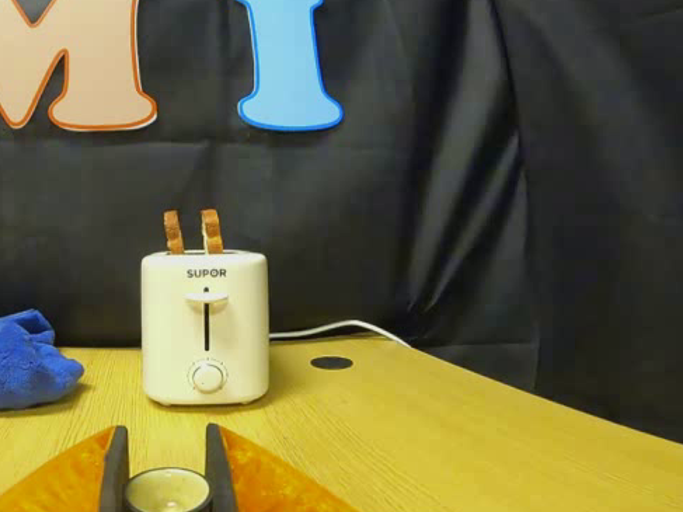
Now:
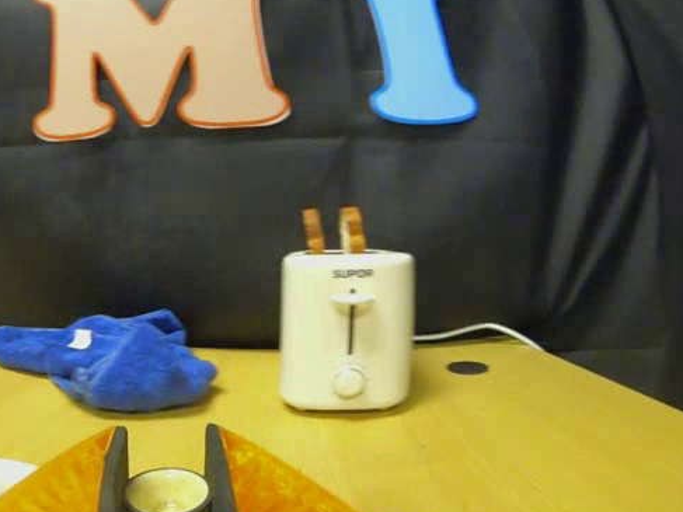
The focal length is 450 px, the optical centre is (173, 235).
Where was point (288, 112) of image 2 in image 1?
[155, 117]
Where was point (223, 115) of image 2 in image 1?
[91, 118]
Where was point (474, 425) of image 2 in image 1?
[338, 418]
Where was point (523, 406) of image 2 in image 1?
[389, 399]
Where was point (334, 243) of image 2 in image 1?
[195, 244]
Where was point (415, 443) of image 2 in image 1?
[278, 437]
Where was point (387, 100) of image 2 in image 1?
[253, 106]
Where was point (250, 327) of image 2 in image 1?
[109, 326]
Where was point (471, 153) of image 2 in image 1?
[335, 159]
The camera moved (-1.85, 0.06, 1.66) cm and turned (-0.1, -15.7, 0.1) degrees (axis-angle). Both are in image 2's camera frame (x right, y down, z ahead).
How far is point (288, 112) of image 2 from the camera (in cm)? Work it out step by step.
In image 1: (155, 117)
Lens distortion: too large to triangulate
Depth ≈ 62.5 cm
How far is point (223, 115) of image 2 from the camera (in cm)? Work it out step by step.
In image 1: (91, 118)
Lens distortion: too large to triangulate
Depth ≈ 64.4 cm
